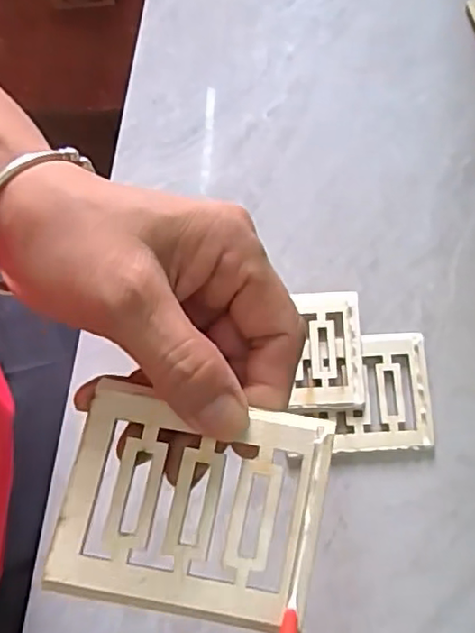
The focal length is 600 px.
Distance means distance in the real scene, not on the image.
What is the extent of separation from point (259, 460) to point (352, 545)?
14.6cm

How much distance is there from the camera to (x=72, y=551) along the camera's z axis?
19.6 cm

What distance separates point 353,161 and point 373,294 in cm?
8.6

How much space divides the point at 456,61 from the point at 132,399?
31.6 centimetres

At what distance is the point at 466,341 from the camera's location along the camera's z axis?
335 millimetres

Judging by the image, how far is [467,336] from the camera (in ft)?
1.102

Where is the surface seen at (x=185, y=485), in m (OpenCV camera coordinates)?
(-0.015, 0.054, 0.200)

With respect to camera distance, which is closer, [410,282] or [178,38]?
[410,282]

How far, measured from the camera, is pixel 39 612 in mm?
320

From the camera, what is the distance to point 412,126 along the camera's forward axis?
1.214ft

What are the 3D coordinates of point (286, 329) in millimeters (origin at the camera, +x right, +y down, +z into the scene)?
(18, 4, 204)

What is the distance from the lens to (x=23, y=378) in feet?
1.155

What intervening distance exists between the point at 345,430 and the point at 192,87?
0.761ft

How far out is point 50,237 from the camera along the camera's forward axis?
0.630 feet

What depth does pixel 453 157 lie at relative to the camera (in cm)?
36.2

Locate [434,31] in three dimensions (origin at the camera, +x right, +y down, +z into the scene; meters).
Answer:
(0.133, -0.190, 0.382)

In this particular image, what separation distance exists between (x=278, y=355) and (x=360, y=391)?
138mm

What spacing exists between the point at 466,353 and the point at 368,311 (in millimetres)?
61

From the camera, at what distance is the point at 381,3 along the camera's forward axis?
39.0cm
